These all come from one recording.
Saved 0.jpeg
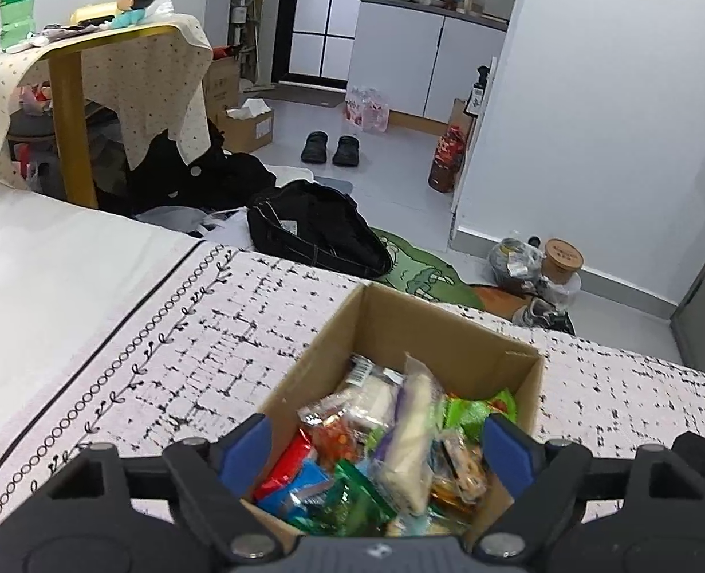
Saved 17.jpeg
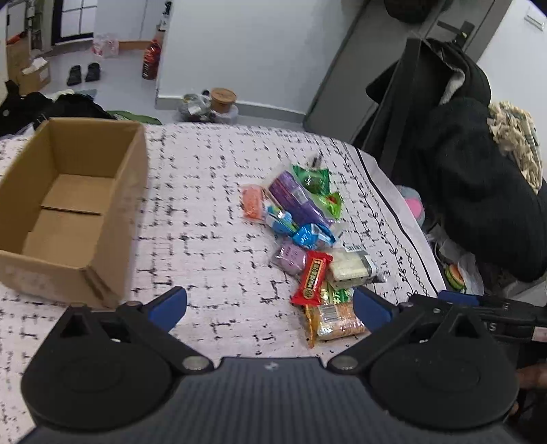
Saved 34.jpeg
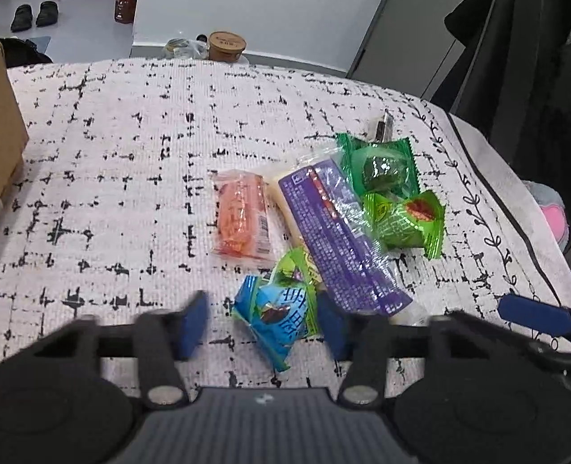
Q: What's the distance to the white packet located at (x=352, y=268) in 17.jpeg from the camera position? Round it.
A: It's 12 in away.
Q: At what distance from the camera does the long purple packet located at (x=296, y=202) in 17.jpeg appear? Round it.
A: It's 13 in away.
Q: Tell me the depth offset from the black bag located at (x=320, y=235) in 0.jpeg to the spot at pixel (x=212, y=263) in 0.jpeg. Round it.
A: Estimated -23 in.
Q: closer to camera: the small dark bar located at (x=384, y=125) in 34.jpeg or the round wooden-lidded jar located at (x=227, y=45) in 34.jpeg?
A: The small dark bar is nearer.
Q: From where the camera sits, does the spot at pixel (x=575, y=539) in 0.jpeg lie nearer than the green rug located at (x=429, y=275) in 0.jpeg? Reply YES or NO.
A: YES
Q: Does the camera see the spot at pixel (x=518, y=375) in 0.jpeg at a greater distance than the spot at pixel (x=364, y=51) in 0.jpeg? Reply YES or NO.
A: NO
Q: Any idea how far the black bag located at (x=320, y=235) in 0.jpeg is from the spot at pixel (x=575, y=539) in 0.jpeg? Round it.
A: The distance is about 41 in.
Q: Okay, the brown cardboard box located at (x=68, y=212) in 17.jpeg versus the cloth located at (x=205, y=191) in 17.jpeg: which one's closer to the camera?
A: Pretty sure it's the brown cardboard box.
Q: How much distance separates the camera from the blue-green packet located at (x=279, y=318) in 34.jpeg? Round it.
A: Roughly 5 in.
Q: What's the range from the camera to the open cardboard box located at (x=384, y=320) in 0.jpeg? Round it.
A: Looks like 14 in.
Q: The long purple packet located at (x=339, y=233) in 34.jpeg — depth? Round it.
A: That's 7 in.
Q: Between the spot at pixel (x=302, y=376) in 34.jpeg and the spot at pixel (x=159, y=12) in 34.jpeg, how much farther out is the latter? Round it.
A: Estimated 31 in.
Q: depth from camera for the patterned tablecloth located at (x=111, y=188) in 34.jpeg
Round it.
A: 7 in or so.
